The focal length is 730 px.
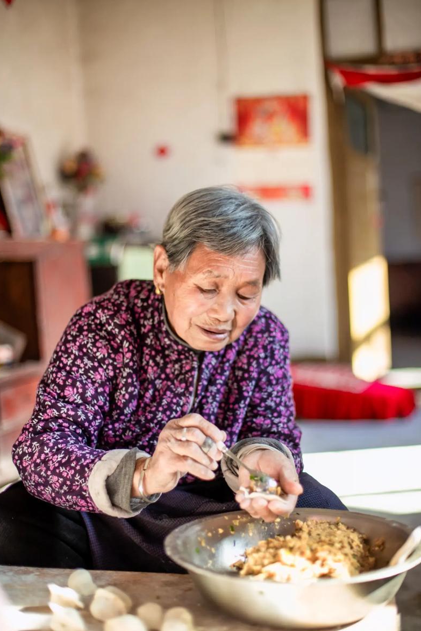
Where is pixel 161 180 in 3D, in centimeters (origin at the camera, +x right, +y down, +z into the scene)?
(-41, -113, 605)

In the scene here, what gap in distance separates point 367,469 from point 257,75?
3537 millimetres

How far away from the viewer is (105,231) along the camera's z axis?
603 centimetres

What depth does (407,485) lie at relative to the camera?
338 cm

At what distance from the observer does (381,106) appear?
22.1ft

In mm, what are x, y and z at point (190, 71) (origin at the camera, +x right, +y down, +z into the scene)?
(-164, -2008, 5979)

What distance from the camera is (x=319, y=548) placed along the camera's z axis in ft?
3.89

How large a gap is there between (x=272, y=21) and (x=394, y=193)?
8.72 ft

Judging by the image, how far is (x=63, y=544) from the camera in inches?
64.9

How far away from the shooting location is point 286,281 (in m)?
5.96

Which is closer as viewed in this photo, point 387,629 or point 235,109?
point 387,629

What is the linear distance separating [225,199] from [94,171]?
14.0ft

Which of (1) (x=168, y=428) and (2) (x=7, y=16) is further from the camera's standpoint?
(2) (x=7, y=16)

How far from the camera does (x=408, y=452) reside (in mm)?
3938

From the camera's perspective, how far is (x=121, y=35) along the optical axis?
6.05 m

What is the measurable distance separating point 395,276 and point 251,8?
9.65 feet

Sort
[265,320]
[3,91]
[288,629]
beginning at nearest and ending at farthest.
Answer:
[288,629], [265,320], [3,91]

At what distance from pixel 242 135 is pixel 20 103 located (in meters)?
1.80

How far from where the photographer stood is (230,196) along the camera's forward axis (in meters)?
1.58

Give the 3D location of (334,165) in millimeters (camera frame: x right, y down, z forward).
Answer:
(1000, -1217, 5876)

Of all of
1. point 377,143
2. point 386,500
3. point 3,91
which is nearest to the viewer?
point 386,500

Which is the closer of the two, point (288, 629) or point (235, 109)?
point (288, 629)

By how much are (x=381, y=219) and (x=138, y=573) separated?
506 cm
